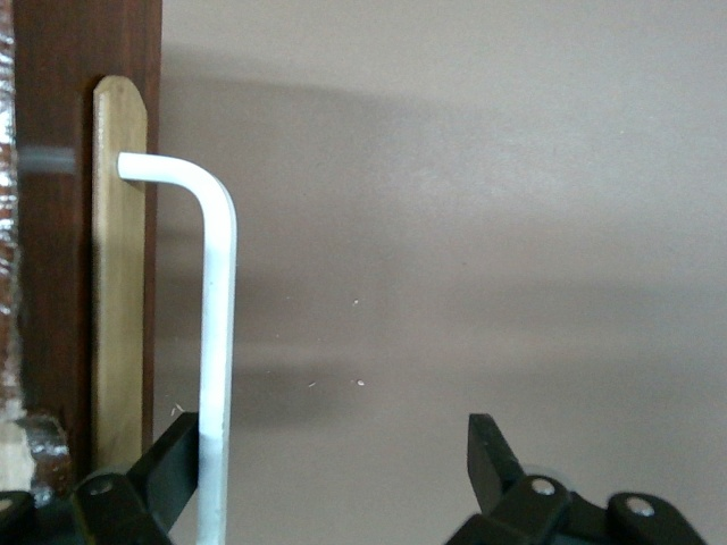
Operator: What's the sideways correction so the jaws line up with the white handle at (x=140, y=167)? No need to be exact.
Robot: 6cm to the left to line up with the white handle at (x=140, y=167).
